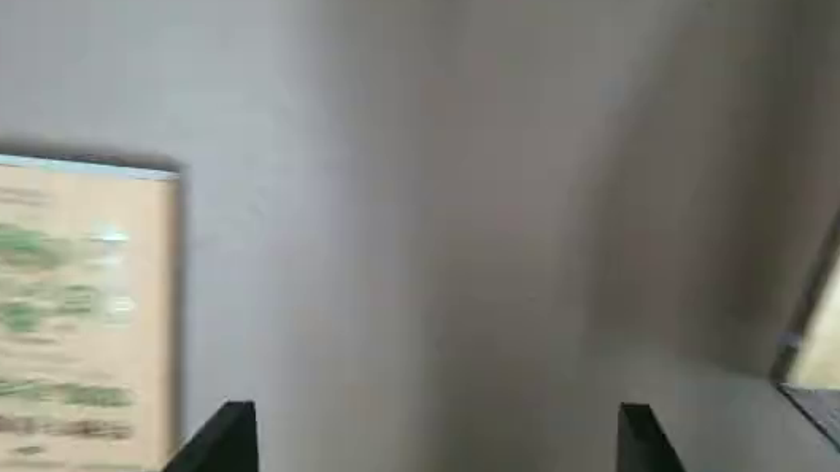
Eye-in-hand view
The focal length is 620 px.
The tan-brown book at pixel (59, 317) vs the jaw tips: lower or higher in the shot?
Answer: higher
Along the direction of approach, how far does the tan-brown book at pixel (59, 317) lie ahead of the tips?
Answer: 21.6 centimetres
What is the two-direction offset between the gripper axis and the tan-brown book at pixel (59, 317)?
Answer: left: 25.3 centimetres, then down: 4.2 centimetres
